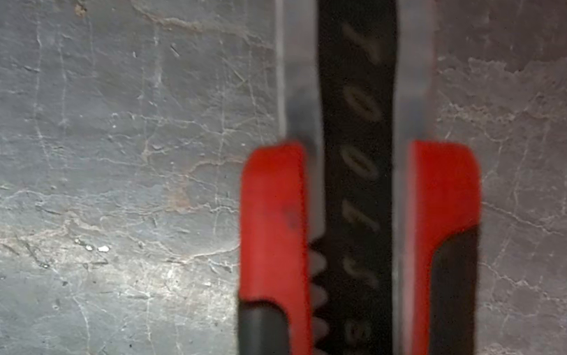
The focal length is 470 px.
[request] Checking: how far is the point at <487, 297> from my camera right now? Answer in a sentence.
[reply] The distance between the camera and the point at <487, 297> comes out to 9.7 inches.
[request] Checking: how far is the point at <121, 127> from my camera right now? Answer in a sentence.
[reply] The distance between the camera and the point at <121, 127> comes out to 8.6 inches.
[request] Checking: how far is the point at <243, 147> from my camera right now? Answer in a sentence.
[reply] The distance between the camera and the point at <243, 147> comes out to 8.8 inches.
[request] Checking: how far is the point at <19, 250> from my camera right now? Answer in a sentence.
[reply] The distance between the camera and the point at <19, 250> comes out to 8.9 inches.
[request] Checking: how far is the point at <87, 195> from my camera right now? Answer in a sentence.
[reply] The distance between the camera and the point at <87, 195> comes out to 8.8 inches.
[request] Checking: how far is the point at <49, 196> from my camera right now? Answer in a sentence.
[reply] The distance between the camera and the point at <49, 196> comes out to 8.8 inches.
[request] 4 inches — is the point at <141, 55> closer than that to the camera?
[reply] No
